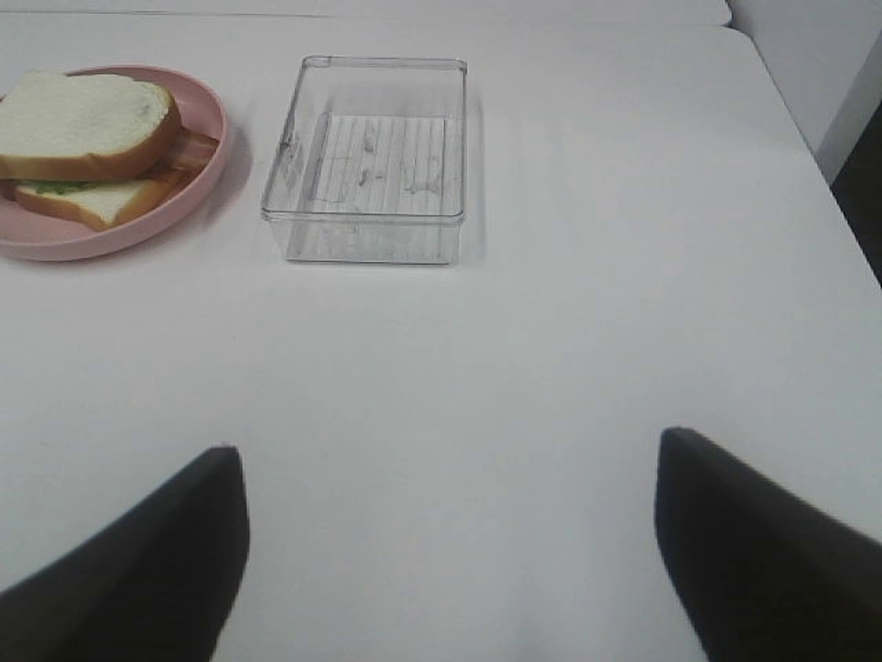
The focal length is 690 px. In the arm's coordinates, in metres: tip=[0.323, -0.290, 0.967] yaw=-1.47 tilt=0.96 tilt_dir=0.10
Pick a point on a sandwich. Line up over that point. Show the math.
Sandwich: pixel (97, 148)
Spot straight below the gripper: below the image
Offset right in the image: about -0.228 m
Offset up in the image: about 0.314 m
Image right, in the arm's axes = (cos(yaw), sin(yaw)) = (cos(-1.47), sin(-1.47)) = (0.101, -0.995)
Image up, in the arm's axes = (-sin(yaw), cos(yaw)) = (0.995, 0.101)
Move = offset right * image right + offset up * image up = -0.228 * (0.101, -0.995) + 0.314 * (0.995, 0.101) = (0.289, 0.259) m
New position = tip + move = (0.323, -0.290) + (0.289, 0.259) = (0.612, -0.031) m
Length of the move = sqrt(0.289^2 + 0.259^2) = 0.388 m
Lined up already (within 0.02 m)? 0.388 >= 0.02, so no
